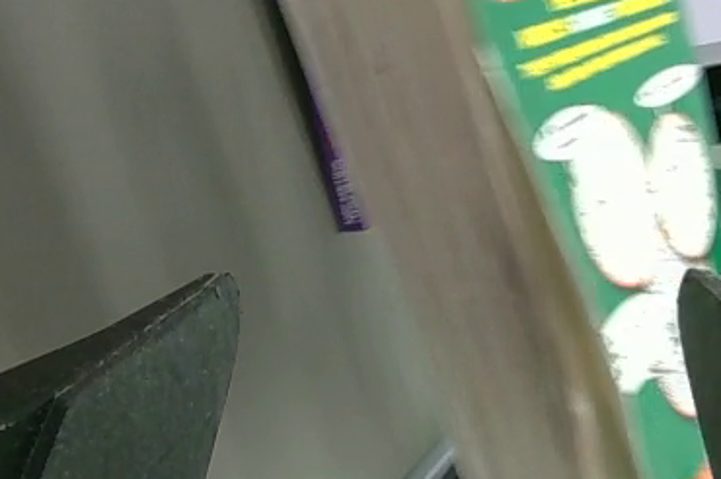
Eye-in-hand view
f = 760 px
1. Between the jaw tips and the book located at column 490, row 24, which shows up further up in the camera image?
the book located at column 490, row 24
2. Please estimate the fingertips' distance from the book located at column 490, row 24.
53 millimeters
